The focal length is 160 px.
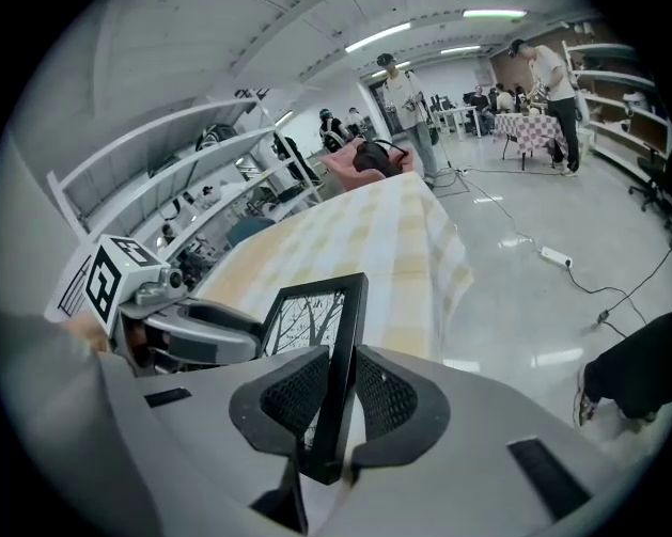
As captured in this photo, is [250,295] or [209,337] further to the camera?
[250,295]

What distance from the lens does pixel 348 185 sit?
1372 millimetres

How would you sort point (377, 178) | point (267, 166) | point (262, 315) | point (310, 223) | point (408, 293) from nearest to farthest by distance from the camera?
point (408, 293), point (262, 315), point (310, 223), point (377, 178), point (267, 166)

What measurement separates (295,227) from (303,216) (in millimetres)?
56

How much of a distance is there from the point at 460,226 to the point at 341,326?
4.850 feet

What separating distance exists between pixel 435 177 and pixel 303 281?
8.023 feet

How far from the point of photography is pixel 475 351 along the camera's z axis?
23.00 inches

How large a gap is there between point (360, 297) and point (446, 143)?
182.88 inches

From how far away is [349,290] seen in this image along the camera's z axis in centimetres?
13.5

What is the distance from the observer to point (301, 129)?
371.4 cm

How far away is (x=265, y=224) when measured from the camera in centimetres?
120.4

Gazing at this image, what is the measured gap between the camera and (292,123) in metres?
3.615

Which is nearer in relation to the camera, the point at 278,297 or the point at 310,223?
the point at 278,297

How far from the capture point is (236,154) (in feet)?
4.573

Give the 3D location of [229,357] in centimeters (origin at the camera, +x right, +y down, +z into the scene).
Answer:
(-8.1, 6.7, 9.9)

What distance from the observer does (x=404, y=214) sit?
20.3 centimetres

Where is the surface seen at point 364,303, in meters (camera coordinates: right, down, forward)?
(0.024, 0.029, 0.130)

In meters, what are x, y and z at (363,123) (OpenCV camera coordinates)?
(0.689, -3.703, 3.184)

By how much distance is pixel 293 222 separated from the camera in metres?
0.436

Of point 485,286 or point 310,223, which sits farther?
point 485,286

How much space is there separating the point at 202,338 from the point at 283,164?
1.880 metres

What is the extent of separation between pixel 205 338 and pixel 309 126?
5430mm

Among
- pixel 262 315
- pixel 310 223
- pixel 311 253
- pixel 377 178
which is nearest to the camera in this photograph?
pixel 262 315
